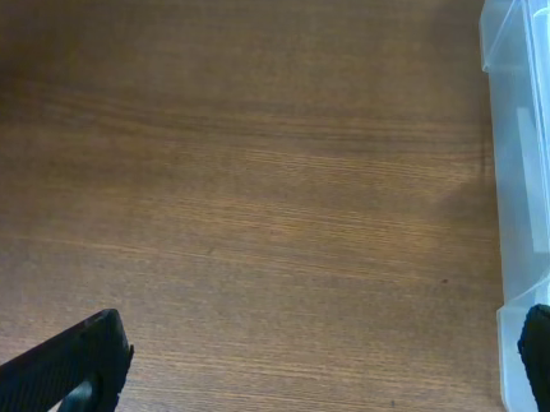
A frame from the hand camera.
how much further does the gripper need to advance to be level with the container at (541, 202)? 0.11 m
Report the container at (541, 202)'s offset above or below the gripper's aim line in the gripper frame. 0.03 m down
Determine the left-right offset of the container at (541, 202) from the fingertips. 0.11 m to the right
